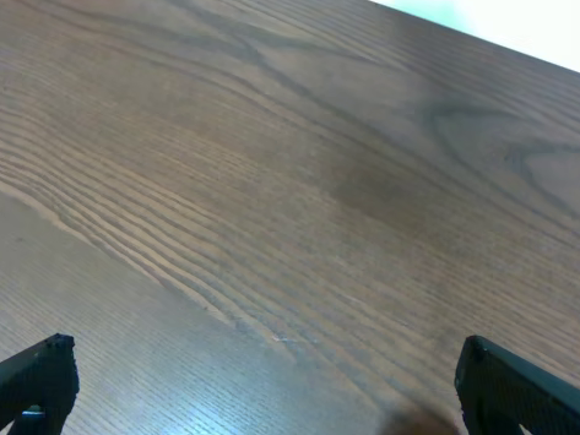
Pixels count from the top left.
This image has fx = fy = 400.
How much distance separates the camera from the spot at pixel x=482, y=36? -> The camera sees the spot at pixel x=482, y=36 at a depth of 40.2 centimetres.
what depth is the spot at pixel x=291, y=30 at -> The camera is separated from the spot at pixel x=291, y=30 by 41.6 centimetres.
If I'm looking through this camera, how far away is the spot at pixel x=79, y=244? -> In this image, the depth of the spot at pixel x=79, y=244 is roughly 36.8 centimetres.
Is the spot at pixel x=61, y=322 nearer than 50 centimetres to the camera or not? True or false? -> true
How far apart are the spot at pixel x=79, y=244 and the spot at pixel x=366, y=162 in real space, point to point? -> The spot at pixel x=79, y=244 and the spot at pixel x=366, y=162 are 28.4 centimetres apart.
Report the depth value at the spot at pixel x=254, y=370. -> The distance between the lens and the spot at pixel x=254, y=370 is 33.4 centimetres.
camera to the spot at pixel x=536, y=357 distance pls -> The camera sees the spot at pixel x=536, y=357 at a depth of 32.9 centimetres.
